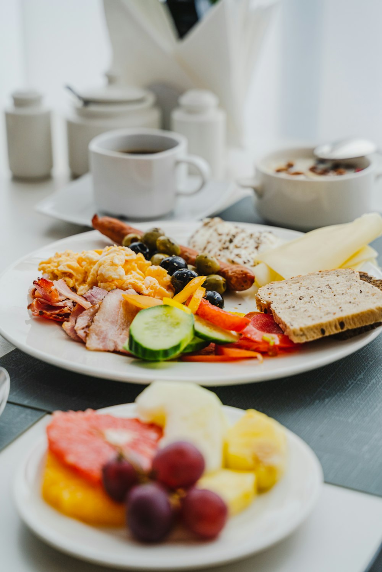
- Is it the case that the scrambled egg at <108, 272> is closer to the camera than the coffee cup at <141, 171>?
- yes
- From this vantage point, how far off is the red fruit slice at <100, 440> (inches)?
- 16.5 inches, roughly.
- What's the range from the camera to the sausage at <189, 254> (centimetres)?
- The camera is 63.1 centimetres from the sausage at <189, 254>.
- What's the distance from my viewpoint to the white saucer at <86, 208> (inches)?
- About 30.2 inches.
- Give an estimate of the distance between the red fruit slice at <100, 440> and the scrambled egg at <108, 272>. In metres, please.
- Just about 0.166 metres.
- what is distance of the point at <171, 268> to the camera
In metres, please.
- Looks like 0.601 metres.
